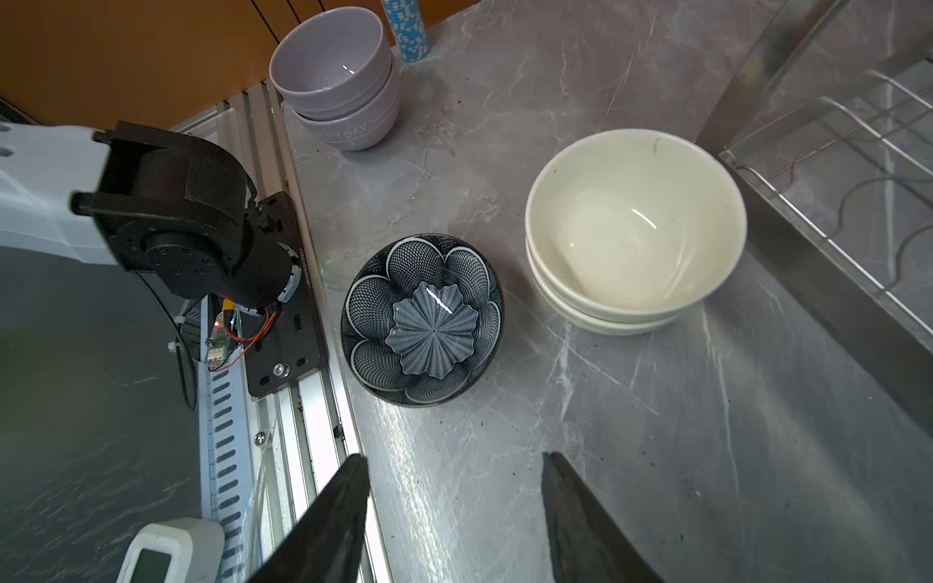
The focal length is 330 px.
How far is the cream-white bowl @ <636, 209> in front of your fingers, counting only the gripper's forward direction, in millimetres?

Roughly 171mm.

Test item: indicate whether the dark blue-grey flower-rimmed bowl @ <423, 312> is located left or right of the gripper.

Left.

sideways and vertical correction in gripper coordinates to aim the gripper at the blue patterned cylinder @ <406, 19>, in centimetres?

Left: 6.1cm, up: 17.5cm.

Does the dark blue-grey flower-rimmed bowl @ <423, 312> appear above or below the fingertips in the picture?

Above.

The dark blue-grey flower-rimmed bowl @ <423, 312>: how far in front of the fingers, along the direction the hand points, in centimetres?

Roughly 16.8cm.

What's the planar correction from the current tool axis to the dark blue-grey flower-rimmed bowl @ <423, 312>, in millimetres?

Left: 29mm, down: 51mm.

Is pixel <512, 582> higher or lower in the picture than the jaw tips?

Lower.

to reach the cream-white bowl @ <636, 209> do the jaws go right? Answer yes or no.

Yes.

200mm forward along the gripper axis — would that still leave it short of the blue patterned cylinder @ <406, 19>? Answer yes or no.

Yes.

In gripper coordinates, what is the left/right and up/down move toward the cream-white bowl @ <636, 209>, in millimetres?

Right: 128mm, up: 28mm.

